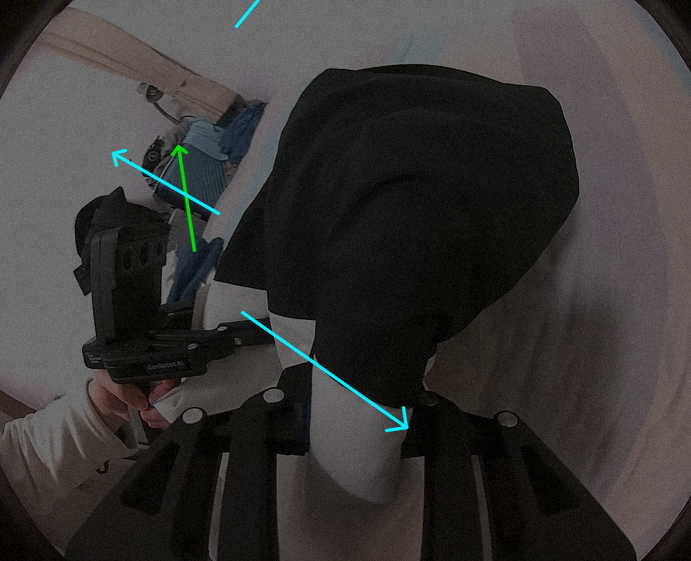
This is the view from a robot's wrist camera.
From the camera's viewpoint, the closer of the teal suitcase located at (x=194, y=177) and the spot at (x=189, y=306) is the spot at (x=189, y=306).
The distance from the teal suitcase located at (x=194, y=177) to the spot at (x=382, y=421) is 1.089 m.
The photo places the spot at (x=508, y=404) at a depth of 0.153 m.
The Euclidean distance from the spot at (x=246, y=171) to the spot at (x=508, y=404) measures 0.870 m.
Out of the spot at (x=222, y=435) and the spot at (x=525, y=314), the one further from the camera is the spot at (x=525, y=314).
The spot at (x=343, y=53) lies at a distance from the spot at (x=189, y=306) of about 0.778 m.
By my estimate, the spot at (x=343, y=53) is 0.557 m from the camera.
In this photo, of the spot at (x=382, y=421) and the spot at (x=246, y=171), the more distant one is the spot at (x=246, y=171).
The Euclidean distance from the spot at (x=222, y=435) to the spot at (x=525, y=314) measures 0.200 m.
